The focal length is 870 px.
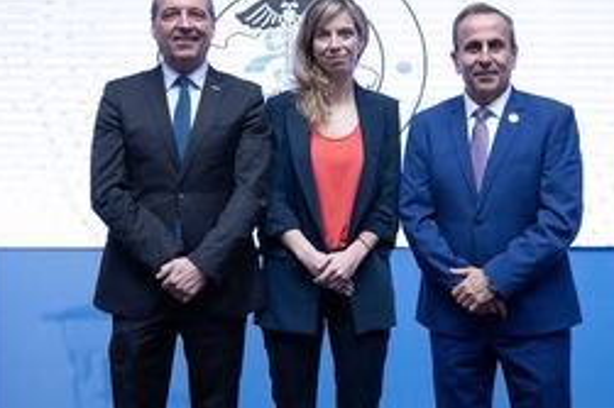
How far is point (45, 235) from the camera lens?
15.1 ft

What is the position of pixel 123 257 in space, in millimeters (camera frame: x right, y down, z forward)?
(-502, 148, 2364)

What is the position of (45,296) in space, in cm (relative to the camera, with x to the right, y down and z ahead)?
(-141, 50, 464)

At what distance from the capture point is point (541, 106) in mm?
2402

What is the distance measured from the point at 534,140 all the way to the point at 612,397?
2.91 metres

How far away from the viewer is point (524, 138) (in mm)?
2372

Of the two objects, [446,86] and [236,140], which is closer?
[236,140]

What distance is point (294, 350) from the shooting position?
2373 mm

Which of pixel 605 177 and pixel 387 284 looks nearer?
pixel 387 284

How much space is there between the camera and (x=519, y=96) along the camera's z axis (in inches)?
95.7

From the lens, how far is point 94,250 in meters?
4.63

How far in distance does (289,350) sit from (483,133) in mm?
799

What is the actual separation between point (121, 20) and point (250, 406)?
217 cm

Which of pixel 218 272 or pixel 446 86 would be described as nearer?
pixel 218 272

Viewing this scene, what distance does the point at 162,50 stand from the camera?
2426 millimetres

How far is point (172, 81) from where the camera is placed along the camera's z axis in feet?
7.99

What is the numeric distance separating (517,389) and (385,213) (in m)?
0.59

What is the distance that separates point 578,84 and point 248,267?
2944mm

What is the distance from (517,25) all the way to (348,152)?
2.57 meters

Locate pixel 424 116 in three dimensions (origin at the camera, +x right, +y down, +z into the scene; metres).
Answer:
(0.33, -0.24, 2.49)

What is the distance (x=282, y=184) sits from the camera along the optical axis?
96.5 inches
